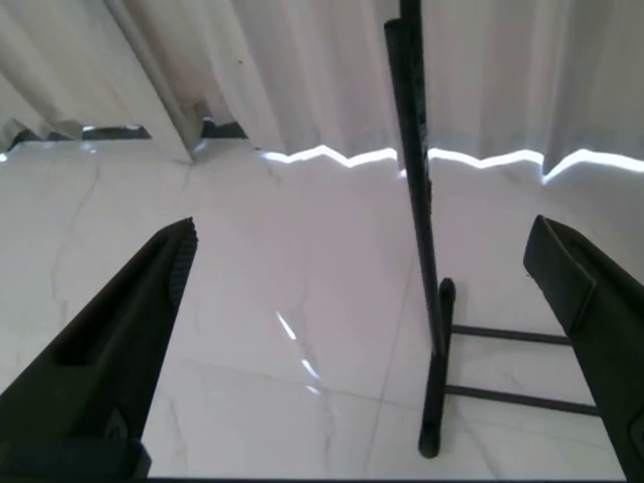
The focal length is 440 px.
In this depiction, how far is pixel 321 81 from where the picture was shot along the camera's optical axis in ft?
3.939

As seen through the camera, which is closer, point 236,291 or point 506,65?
point 506,65

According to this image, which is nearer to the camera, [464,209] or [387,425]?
[387,425]

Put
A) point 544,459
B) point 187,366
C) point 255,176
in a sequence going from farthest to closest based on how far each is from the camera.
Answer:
point 255,176, point 187,366, point 544,459

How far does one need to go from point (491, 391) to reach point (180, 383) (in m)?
0.704

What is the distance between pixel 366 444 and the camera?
0.871 m

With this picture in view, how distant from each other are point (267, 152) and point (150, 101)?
1.343 feet

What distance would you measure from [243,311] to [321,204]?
0.389 m

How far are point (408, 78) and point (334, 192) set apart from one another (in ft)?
2.903

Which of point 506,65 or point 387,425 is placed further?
point 506,65

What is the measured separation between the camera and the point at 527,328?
93.8 cm

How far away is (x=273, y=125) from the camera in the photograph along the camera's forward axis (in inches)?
54.36

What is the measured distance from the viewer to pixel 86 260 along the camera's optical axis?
4.541 ft

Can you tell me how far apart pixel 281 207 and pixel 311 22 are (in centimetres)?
51.5

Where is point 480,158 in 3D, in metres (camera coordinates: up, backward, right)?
(0.231, -1.215, 0.446)

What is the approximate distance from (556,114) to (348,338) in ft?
2.428

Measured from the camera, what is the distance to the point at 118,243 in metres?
1.400

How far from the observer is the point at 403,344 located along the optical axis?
0.980m

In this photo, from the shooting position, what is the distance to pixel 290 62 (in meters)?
1.196

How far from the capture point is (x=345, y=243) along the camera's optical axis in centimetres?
118.8

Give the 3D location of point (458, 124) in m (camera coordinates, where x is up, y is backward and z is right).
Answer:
(0.318, -1.177, 0.370)

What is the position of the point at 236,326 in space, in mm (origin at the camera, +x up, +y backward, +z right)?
(-216, -1109, -215)

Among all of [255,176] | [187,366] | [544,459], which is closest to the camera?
[544,459]
